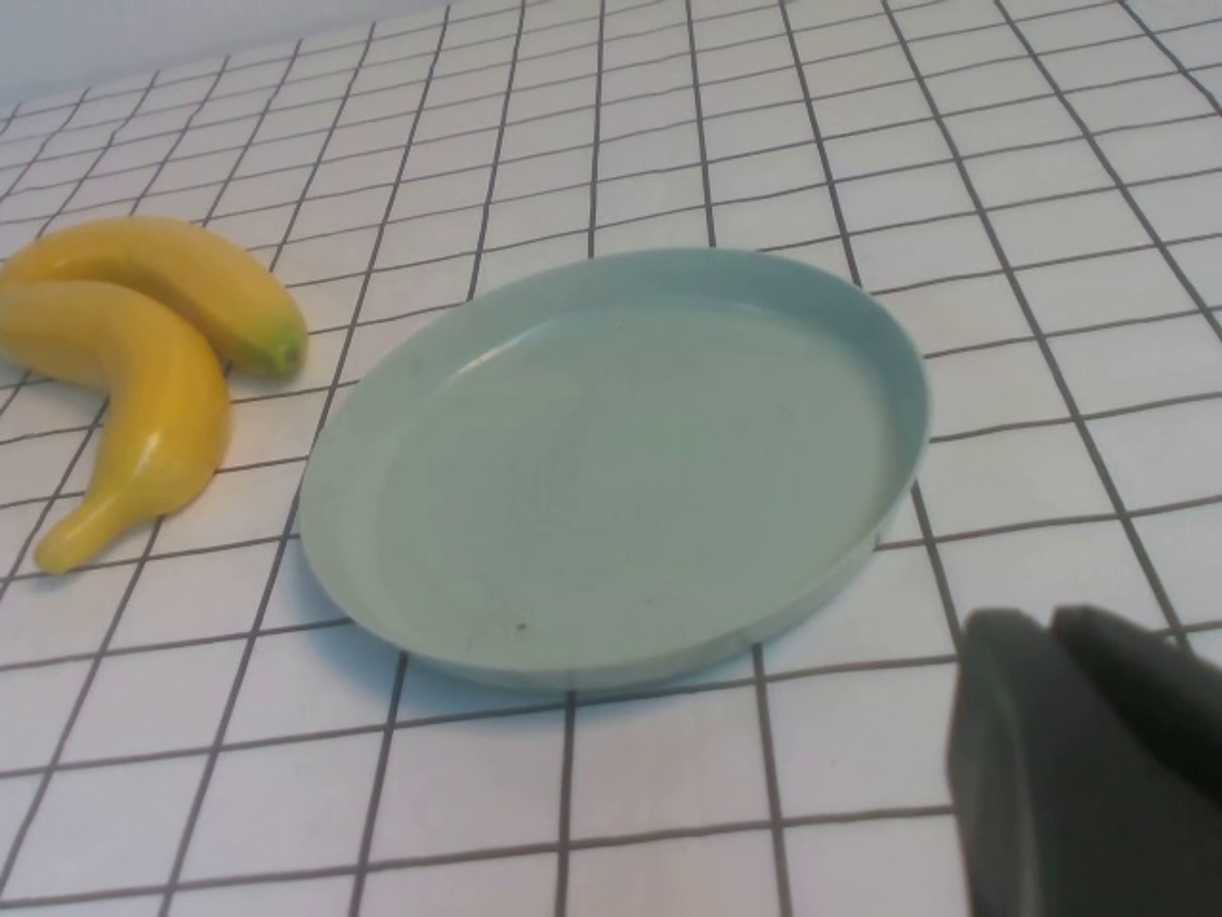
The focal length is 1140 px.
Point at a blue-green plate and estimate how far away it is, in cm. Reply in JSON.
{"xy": [611, 461], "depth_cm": 34.5}
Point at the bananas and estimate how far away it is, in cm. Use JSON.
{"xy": [155, 365], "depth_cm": 38.5}
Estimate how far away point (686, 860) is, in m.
0.245
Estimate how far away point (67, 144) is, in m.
0.657
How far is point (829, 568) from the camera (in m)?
0.293
